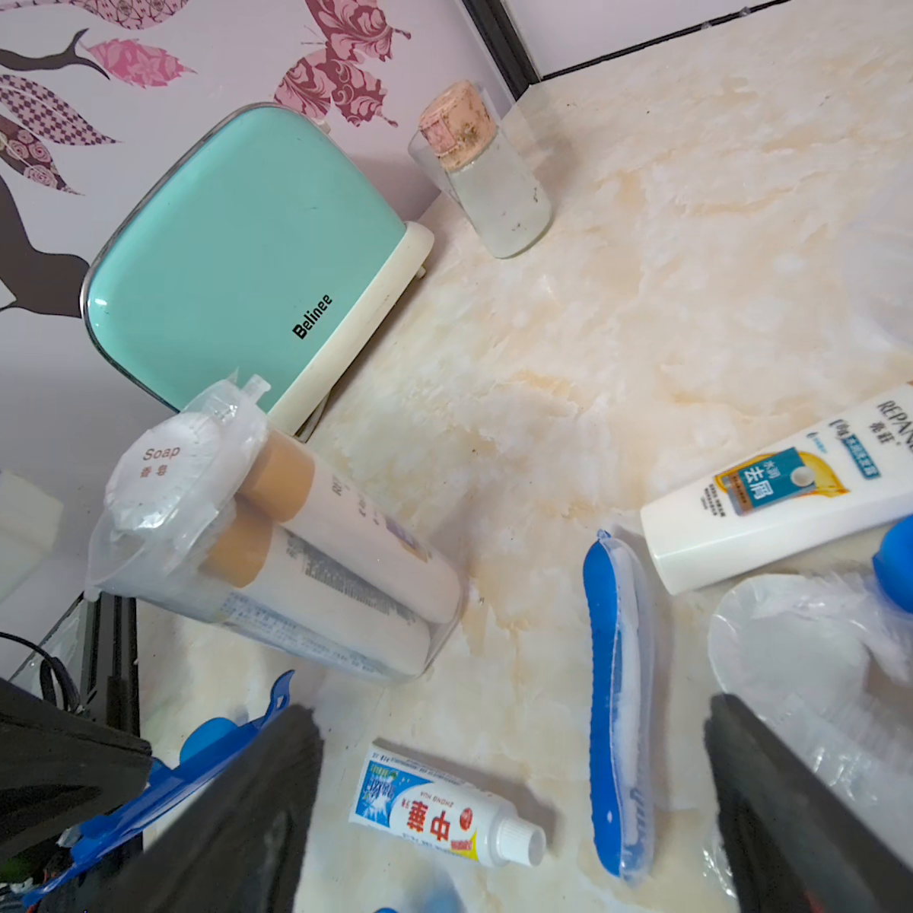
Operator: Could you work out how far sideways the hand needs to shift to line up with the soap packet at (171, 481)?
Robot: 11.4 cm to the left
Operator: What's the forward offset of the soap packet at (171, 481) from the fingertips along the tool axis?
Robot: 8.2 cm
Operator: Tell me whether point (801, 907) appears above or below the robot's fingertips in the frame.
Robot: below
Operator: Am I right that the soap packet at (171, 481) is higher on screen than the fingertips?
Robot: yes
